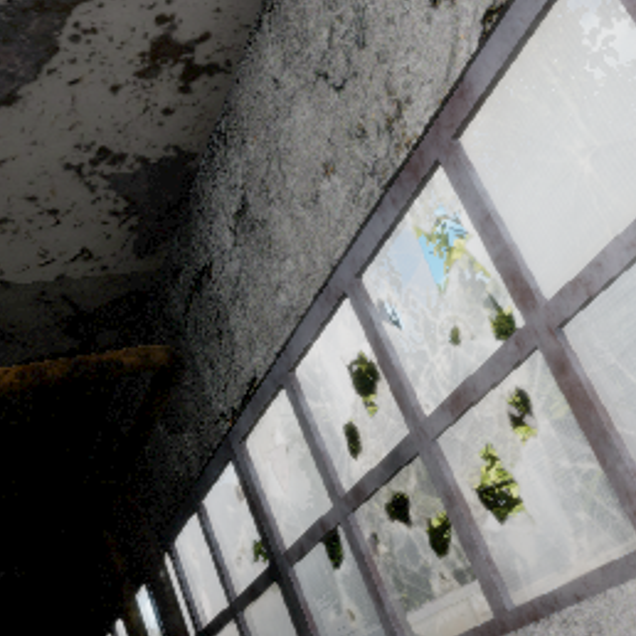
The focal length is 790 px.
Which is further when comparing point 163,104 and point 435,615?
point 435,615

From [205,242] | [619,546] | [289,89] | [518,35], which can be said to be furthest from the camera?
[619,546]

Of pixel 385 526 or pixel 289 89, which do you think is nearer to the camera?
pixel 289 89

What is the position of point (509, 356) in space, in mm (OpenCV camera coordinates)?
(993, 197, 3928)

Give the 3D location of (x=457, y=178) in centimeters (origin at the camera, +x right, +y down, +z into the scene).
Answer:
(75, -73, 410)

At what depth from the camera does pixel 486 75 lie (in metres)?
3.80

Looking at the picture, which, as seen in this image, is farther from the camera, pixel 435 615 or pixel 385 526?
pixel 385 526

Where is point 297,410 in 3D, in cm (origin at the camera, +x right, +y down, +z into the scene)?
(-11, 71, 608)

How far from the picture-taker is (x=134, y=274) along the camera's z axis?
796 centimetres

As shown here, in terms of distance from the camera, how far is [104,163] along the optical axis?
6468 mm

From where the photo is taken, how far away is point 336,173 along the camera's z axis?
198 inches

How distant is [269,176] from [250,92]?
2.04 feet

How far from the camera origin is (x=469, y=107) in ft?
12.9

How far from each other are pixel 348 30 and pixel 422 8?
71cm

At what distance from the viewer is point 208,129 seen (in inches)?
256

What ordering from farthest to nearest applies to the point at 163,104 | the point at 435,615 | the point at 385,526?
1. the point at 385,526
2. the point at 435,615
3. the point at 163,104

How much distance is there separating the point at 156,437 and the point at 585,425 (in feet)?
20.4

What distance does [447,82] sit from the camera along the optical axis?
4.00 meters

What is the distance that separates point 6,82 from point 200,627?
5.99 metres

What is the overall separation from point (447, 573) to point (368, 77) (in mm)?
23108

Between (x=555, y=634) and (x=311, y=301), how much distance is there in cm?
274

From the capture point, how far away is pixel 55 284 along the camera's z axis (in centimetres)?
766

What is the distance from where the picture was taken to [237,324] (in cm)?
667
